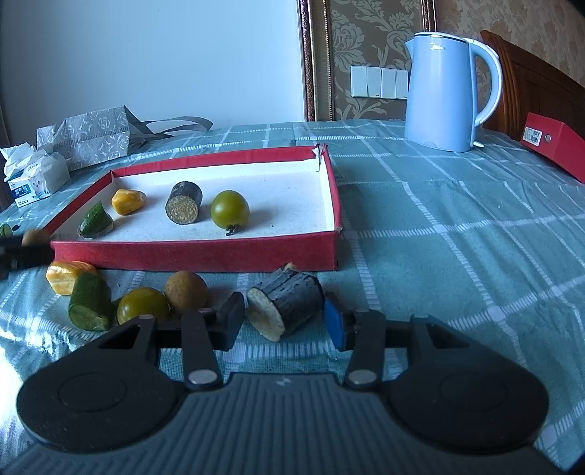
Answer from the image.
From where the picture was taken, the dark cane stub at (287, 304) is about 4.9 inches away.
The depth gap between the green tomato at (143, 306) and the farther spot at (261, 159) is 7.8 inches.
Measured from the camera, the spot at (248, 169) is 13.5 inches away.
In this image, the depth of the spot at (136, 168) is roughly 13.8 inches.
With the spot at (372, 272) set to zero depth, the spot at (327, 188) sits at 2.8 inches.
Looking through the camera, the spot at (300, 214) is about 10.3 inches away.
